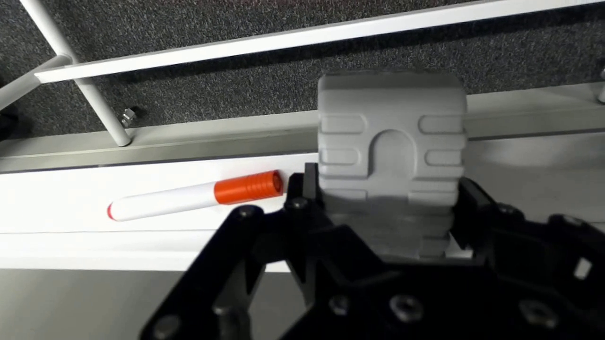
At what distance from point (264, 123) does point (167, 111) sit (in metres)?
0.32

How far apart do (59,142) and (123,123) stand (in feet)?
0.77

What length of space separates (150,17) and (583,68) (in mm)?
1103

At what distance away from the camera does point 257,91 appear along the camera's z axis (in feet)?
3.32

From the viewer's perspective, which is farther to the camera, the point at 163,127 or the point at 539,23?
the point at 163,127

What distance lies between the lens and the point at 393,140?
0.13 meters

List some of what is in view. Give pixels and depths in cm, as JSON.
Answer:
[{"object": "pale grey rectangular eraser", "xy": [392, 156], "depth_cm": 13.3}]

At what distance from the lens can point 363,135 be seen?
5.13 inches

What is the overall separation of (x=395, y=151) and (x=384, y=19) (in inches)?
23.01

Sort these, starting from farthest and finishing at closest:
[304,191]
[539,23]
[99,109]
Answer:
[99,109] → [539,23] → [304,191]

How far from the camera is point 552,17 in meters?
0.79

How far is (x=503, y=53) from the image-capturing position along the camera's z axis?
0.86 meters

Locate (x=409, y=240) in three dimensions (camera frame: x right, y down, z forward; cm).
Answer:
(4.4, 2.9, 14.4)

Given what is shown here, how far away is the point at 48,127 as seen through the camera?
1.13 meters

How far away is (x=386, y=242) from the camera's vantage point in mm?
146

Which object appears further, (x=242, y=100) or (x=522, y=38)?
(x=242, y=100)

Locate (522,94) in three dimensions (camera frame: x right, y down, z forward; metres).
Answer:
(0.560, -0.196, 0.882)

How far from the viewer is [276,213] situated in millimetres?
126
